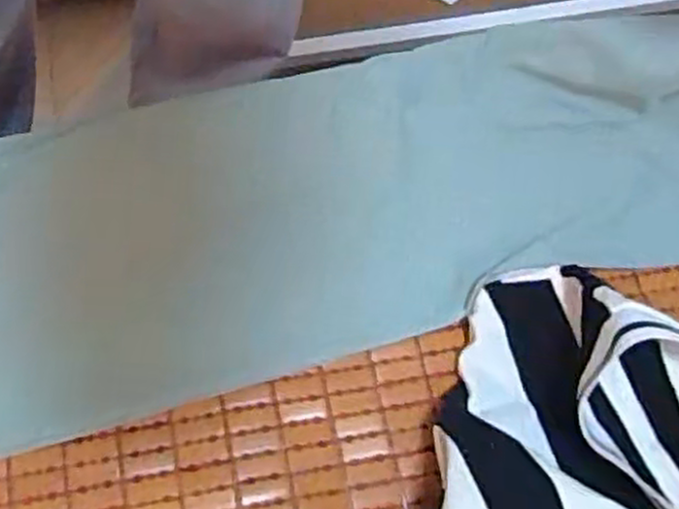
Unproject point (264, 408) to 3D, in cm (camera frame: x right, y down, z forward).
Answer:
(-4.9, 9.3, 46.7)

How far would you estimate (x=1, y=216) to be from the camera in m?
0.48

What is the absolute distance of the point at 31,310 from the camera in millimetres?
470

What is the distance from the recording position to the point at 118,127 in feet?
1.69

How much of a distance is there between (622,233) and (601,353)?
5.48 inches

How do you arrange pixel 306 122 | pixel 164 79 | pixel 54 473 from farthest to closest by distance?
pixel 164 79 > pixel 306 122 > pixel 54 473

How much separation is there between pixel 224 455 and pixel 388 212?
19.6cm

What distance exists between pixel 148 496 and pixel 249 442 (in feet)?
0.22

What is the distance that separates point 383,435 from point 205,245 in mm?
166

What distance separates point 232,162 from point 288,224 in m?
0.06

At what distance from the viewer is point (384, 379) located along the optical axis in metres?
0.49

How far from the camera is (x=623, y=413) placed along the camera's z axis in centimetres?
46.1

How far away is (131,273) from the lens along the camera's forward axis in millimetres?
487

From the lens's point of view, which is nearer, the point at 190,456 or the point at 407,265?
the point at 190,456

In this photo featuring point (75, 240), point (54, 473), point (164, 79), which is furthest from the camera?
point (164, 79)

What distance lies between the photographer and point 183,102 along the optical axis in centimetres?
52.3

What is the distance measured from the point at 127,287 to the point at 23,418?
101 mm

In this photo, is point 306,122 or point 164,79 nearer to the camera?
point 306,122

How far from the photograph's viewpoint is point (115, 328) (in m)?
0.47

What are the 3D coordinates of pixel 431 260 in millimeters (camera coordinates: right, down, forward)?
(59, 3, 519)

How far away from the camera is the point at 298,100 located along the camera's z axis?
0.54 meters

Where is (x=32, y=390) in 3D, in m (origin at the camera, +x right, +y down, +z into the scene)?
(-0.191, 0.083, 0.453)

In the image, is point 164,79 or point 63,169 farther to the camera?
point 164,79
